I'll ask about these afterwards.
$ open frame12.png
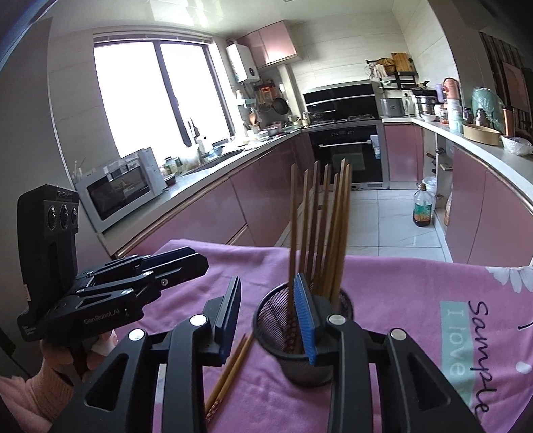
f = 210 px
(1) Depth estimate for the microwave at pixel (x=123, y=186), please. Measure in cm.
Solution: ~72.2 centimeters
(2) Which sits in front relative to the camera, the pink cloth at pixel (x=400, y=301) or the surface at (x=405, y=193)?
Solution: the pink cloth at pixel (x=400, y=301)
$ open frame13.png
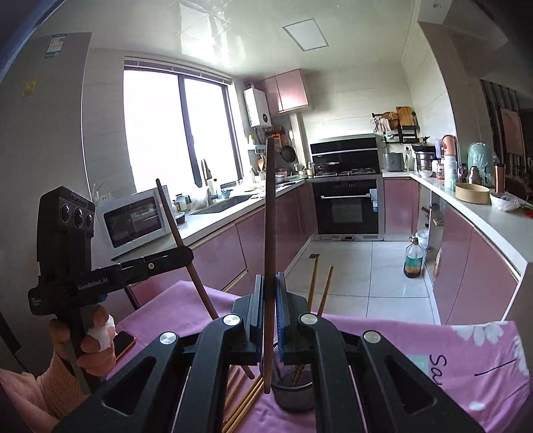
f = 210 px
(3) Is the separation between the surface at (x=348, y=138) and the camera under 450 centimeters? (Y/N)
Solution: Y
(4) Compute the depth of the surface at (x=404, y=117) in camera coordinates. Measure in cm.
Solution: ~178.5 centimeters
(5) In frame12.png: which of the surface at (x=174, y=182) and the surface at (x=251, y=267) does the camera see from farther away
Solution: the surface at (x=174, y=182)
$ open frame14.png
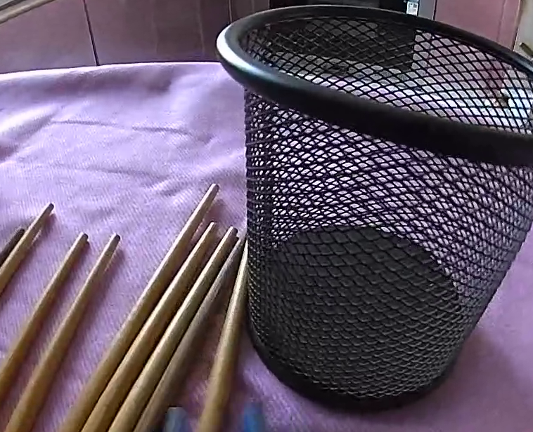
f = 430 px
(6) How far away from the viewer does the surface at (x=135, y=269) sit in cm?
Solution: ~16.3 centimeters
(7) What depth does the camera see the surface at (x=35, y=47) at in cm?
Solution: ~74.9 centimeters
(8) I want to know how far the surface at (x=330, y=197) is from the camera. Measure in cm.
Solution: ~8.3 centimeters
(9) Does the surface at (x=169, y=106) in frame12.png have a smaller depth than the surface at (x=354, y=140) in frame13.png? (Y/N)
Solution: Y
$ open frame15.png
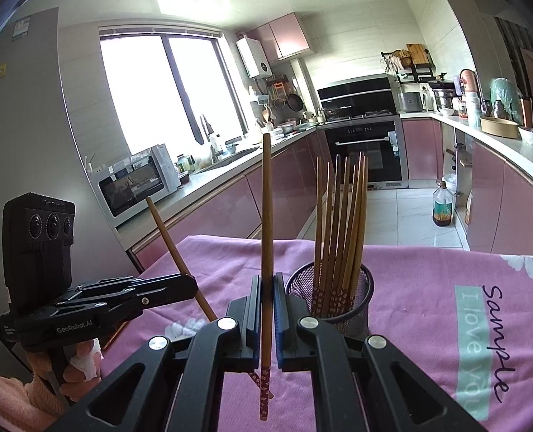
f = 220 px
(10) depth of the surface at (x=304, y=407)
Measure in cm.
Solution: ~15.9 centimeters
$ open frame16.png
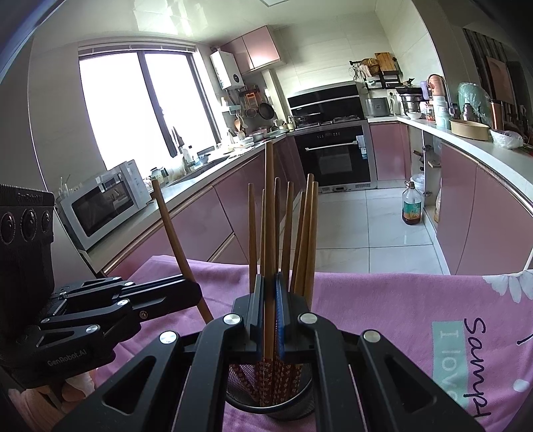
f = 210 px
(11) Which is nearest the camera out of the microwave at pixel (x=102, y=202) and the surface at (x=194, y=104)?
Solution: the microwave at pixel (x=102, y=202)
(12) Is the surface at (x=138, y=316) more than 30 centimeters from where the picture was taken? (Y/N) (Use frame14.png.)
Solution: N
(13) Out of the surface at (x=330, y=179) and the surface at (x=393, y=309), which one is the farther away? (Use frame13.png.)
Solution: the surface at (x=330, y=179)
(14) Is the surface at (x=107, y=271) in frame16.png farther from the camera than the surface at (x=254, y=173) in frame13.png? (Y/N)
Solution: N
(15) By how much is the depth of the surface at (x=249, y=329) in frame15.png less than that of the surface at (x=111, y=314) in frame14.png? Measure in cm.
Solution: 7.0 centimeters
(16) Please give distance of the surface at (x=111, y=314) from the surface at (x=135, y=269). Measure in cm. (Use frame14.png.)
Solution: ~2.3 centimeters
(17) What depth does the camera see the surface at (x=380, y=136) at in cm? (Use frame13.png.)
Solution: ~204.3 centimeters
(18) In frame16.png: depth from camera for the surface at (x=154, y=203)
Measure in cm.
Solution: ~84.8 centimeters
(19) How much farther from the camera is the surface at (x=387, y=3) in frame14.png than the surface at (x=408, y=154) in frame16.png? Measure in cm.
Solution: 33.8 centimeters
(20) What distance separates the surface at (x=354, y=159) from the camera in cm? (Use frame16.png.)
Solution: ~188.4 centimeters
